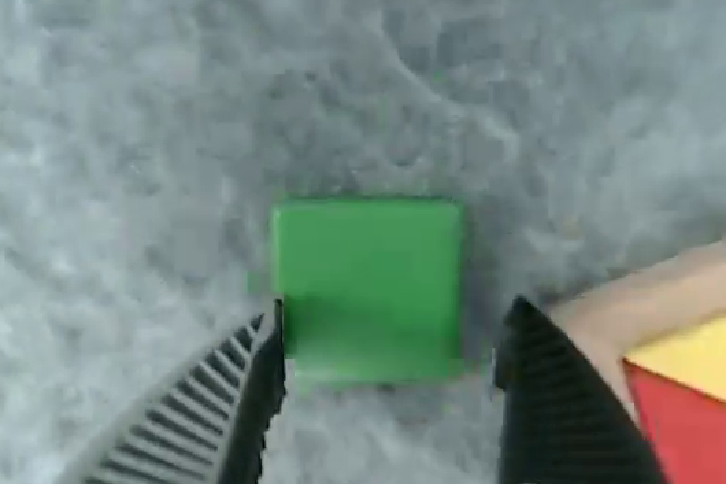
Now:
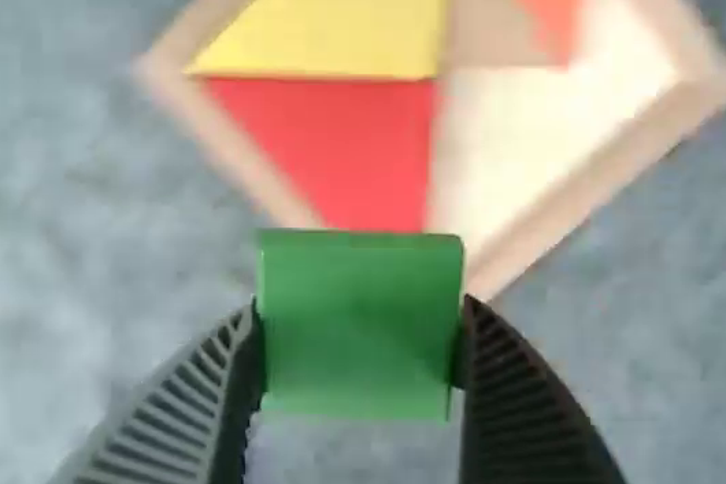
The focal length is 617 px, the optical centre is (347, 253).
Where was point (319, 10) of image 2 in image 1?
out of view
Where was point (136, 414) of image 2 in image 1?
on the gripper
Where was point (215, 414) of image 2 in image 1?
on the gripper
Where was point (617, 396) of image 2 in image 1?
out of view
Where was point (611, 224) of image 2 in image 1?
out of view
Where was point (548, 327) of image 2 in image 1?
out of view
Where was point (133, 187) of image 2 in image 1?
[446, 438]
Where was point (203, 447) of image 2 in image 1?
on the gripper
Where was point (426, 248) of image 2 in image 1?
moved
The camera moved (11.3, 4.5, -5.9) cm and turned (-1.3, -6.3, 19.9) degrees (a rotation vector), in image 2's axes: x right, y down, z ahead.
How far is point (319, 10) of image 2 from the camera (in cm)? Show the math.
Match in image 1: out of view, so can't triangulate
Depth by eye: about 16.6 cm
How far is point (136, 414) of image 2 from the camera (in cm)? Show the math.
Match in image 1: it moves with the camera, so can't triangulate
Depth by eye: about 9.5 cm
